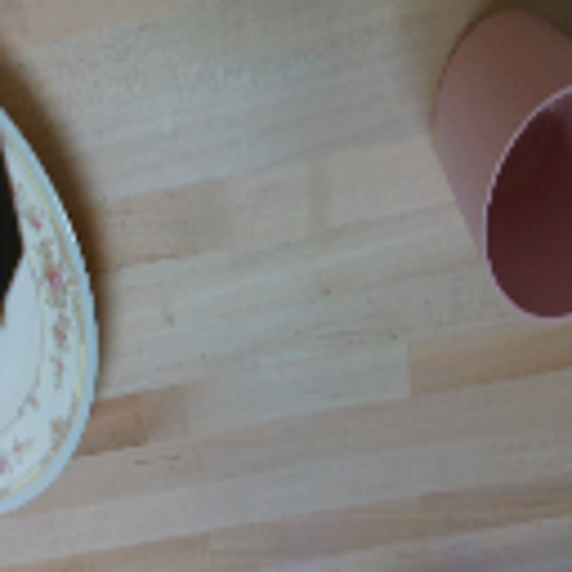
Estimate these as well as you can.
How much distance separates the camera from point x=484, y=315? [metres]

About 0.362 m.

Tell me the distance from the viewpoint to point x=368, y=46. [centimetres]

About 30.8 cm from the camera.

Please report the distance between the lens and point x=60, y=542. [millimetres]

I'd say 431 mm.

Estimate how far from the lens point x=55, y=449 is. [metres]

It's 0.374 m away.

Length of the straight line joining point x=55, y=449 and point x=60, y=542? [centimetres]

roughly 9.1 cm

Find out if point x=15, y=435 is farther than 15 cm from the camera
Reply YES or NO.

YES

